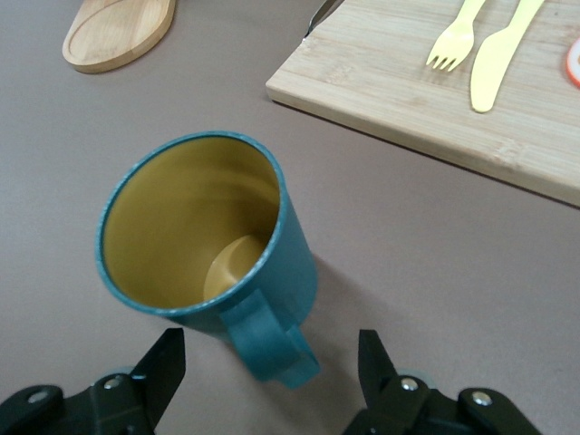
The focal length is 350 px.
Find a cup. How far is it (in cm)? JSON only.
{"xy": [202, 248], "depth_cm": 22.1}
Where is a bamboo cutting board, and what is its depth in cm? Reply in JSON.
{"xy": [357, 74], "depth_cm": 27.0}
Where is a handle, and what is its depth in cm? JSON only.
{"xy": [276, 353], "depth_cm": 12.3}
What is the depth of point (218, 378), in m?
0.201
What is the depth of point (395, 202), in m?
0.229
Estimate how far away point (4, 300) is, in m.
0.264
